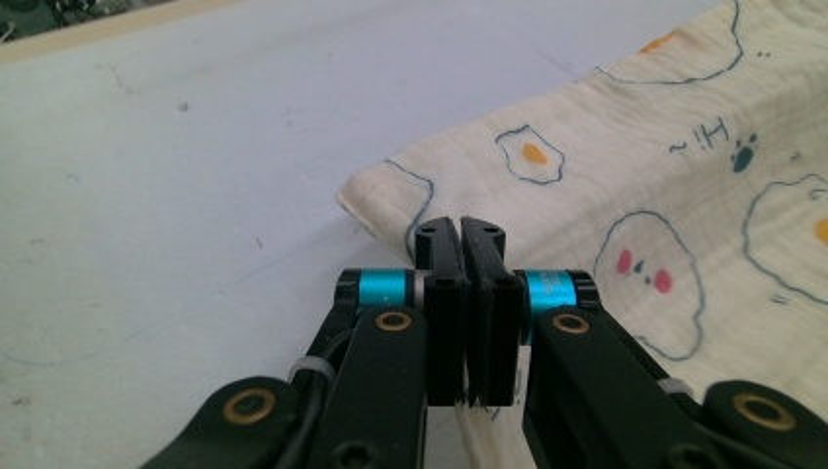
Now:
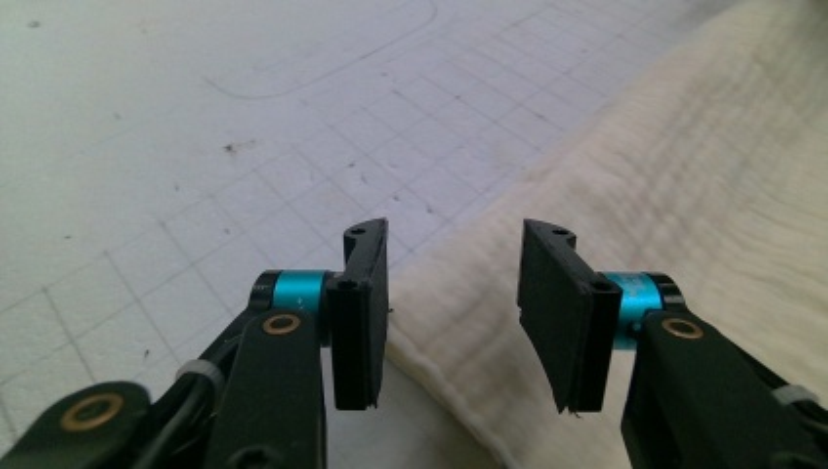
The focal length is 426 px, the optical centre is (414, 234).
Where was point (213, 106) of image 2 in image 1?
[362, 238]
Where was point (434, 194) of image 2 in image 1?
hidden
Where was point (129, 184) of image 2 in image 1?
[269, 346]
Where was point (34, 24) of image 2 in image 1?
[183, 107]
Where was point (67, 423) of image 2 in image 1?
on the gripper
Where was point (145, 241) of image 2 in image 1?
hidden
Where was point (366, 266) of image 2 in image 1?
on the gripper
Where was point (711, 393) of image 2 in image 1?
on the gripper
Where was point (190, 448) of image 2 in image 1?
on the gripper
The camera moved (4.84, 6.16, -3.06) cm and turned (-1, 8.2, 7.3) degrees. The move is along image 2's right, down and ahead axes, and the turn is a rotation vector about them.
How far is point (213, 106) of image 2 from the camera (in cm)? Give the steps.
In image 1: (362, 238)
Lens distortion: small
With the camera's turn undone = (362, 238) rotated by (1, -8.2, -7.3) degrees = (299, 241)
Shift in y = 241 - 106 = 135 px
Pixels from centre = 241 - 234 = 7 px
Depth = (focal length × move down - pixels from centre × move ahead) / shift = (426 × 6.16 - 7 × (-3.06)) / 135 = (2624.16 - (-21.42)) / 135 = 2645.58 / 135 = 19.6 cm
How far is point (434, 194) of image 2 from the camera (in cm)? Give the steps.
In image 1: hidden, so can't triangulate
Depth by eye ≈ 17.0 cm
